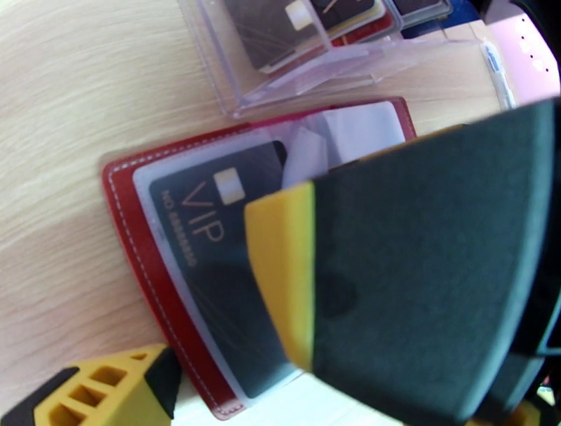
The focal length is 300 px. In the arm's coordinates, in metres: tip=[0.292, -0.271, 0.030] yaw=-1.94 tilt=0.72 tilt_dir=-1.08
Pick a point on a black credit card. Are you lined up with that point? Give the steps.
Black credit card: at (203, 225)
Where the gripper would land if lowered vertically: (270, 349)
Offset right in the image ~ -0.023 m
Offset up in the image ~ 0.047 m
Image right, in the arm's axes = (cos(yaw), sin(yaw)) = (cos(-1.94), sin(-1.94)) = (-0.361, -0.933)
Image up, in the arm's axes = (-sin(yaw), cos(yaw)) = (0.933, -0.361)
Move = offset right * image right + offset up * image up = -0.023 * (-0.361, -0.933) + 0.047 * (0.933, -0.361) = (0.052, 0.004) m
Goal = tip + move = (0.292, -0.271) + (0.052, 0.004) = (0.344, -0.267) m
Length of the move = sqrt(0.052**2 + 0.004**2) = 0.052 m
Lined up (within 0.02 m)? 0.052 >= 0.02, so no
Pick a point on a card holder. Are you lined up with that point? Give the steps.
Card holder: at (123, 230)
Where the gripper would land if lowered vertically: (270, 349)
Offset right in the image ~ -0.050 m
Offset up in the image ~ 0.044 m
Image right, in the arm's axes = (cos(yaw), sin(yaw)) = (cos(-1.94), sin(-1.94)) = (-0.361, -0.933)
Image up, in the arm's axes = (-sin(yaw), cos(yaw)) = (0.933, -0.361)
Move = offset right * image right + offset up * image up = -0.050 * (-0.361, -0.933) + 0.044 * (0.933, -0.361) = (0.059, 0.031) m
Goal = tip + move = (0.292, -0.271) + (0.059, 0.031) = (0.351, -0.240) m
Length of the move = sqrt(0.059**2 + 0.031**2) = 0.067 m
Lined up (within 0.02 m)? 0.067 >= 0.02, so no
